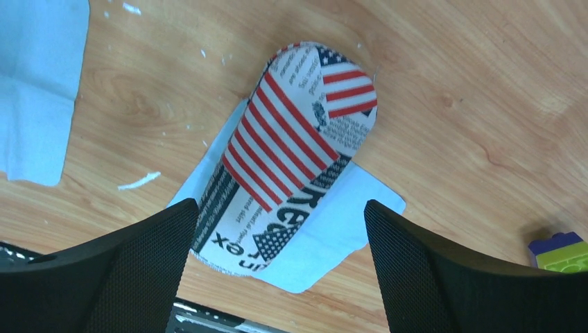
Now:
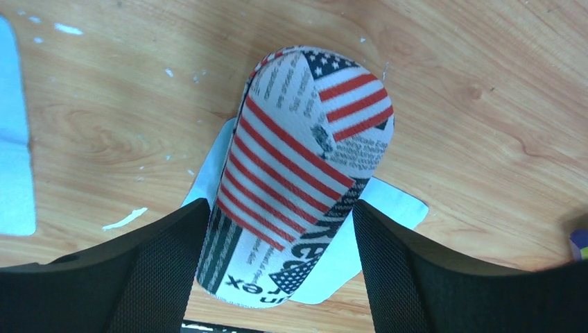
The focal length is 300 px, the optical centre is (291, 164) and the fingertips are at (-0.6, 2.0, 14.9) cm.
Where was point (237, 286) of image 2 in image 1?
[222, 244]
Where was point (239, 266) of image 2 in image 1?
[228, 224]
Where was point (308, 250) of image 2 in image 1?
[291, 216]
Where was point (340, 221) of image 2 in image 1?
[322, 192]
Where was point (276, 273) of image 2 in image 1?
[259, 235]
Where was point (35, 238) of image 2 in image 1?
[56, 191]
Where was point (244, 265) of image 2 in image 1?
[233, 223]
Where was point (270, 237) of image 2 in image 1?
[261, 197]
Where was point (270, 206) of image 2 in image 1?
[266, 167]
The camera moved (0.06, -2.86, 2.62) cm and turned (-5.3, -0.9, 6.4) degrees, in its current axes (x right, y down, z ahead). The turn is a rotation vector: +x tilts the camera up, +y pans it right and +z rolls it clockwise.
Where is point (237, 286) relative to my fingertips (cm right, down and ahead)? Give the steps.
Same point in image 1: (222, 244)
Lens distortion: small
Without the rotation = (222, 244) rotated by (5.3, 0.9, -6.4) degrees = (236, 221)
Parallax in y = 221 − 286 = -65 px
Pixels from centre = 221 − 164 = 57 px
Depth = (focal length × move down − pixels from centre × move ahead) / parallax = (300 × (-2.86) − 57 × 2.62) / (-65) = (-858 − 149.34) / (-65) = -1007.34 / (-65) = 15.5 cm
Right of the camera = (x − centre x) × depth / focal length = (237 − 291) × 15.5 / 300 = -2.8 cm
Down from the camera = (y − centre y) × depth / focal length = (286 − 164) × 15.5 / 300 = 6.3 cm
Offset = (right, down, depth) − fingertips = (-2.8, 6.3, 15.5) − (-0.6, 2.0, 14.9) = (-2.2, 4.3, 0.6) cm
Between the fingers? no
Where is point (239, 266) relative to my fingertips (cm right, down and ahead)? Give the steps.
Same point in image 1: (228, 224)
Lens distortion: small
Without the rotation = (228, 224) rotated by (5.3, 0.9, -6.4) degrees = (239, 202)
Parallax in y = 202 − 266 = -64 px
Pixels from centre = 202 − 164 = 38 px
Depth = (focal length × move down − pixels from centre × move ahead) / parallax = (300 × (-2.86) − 38 × 2.62) / (-64) = (-858 − 99.56) / (-64) = -957.56 / (-64) = 15.0 cm
Right of the camera = (x − centre x) × depth / focal length = (239 − 291) × 15.0 / 300 = -2.6 cm
Down from the camera = (y − centre y) × depth / focal length = (266 − 164) × 15.0 / 300 = 5.1 cm
Offset = (right, down, depth) − fingertips = (-2.6, 5.1, 15.0) − (-0.6, 2.0, 14.9) = (-2.0, 3.1, 0.1) cm
Between the fingers? no
